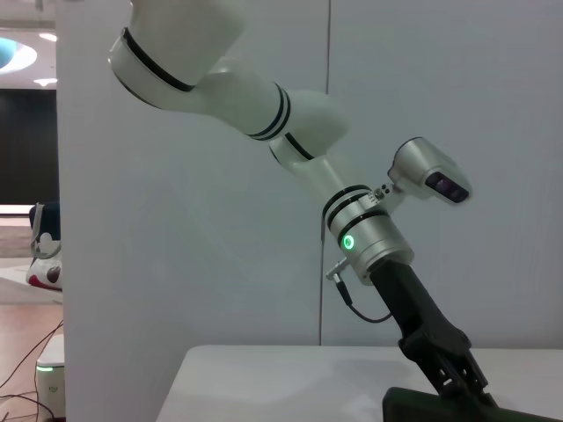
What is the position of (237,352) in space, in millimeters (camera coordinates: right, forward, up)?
(-69, 731, -193)

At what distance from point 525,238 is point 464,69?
0.256 metres

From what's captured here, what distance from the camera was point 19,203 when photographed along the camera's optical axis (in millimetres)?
5067

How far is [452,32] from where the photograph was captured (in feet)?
2.350

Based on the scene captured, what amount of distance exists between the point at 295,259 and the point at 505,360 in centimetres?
32.7

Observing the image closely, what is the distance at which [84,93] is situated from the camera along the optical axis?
0.712 metres

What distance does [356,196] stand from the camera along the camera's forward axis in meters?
0.550

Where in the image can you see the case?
(432, 406)

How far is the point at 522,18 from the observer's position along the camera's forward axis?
71.8cm

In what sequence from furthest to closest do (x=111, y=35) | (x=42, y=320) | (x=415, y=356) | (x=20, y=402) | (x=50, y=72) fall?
(x=50, y=72) > (x=42, y=320) > (x=20, y=402) > (x=111, y=35) > (x=415, y=356)

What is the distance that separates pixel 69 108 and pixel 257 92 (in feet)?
1.182

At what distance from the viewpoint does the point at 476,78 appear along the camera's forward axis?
72.9 cm

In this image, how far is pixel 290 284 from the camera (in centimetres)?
76.6

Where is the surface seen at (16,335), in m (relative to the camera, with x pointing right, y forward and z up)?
(-1.387, 2.752, -0.630)

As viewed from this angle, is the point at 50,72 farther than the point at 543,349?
Yes

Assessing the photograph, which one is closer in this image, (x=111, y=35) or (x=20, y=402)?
(x=111, y=35)

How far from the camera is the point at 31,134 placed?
195.42 inches

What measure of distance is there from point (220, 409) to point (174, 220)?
277mm
